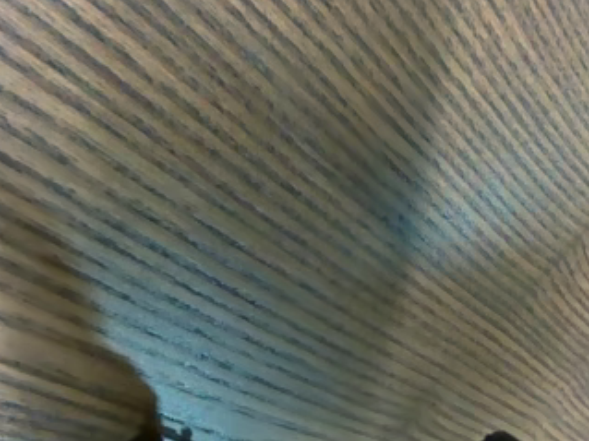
Operator: is pixel column 412, row 198 more distant from the lens than pixel column 17, row 192
Robot: Yep.
Operator: What's the distance to pixel column 342, row 148 from the camera position? Roughly is fine.
Robot: 9 cm from the camera.
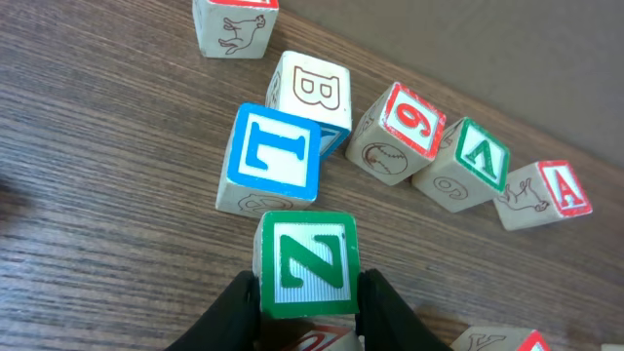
Operator: is pixel column 177, row 334 more distant from the lens than pixel column 395, row 76
Robot: Nope.
Operator: What's the distance to pixel column 457, row 53 from the camera position? Roughly is fine.
Robot: 19 cm from the camera.
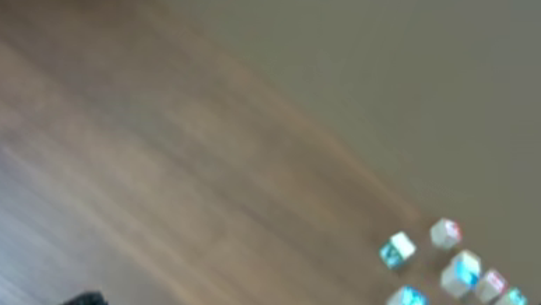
Operator: is pixel column 218, row 266 more distant from the lens than pixel column 225, row 44
Robot: Nope.
Operator: What's the distance to pixel column 262, row 109 from the camera position? Roughly is fine.
Robot: 67 cm from the camera.
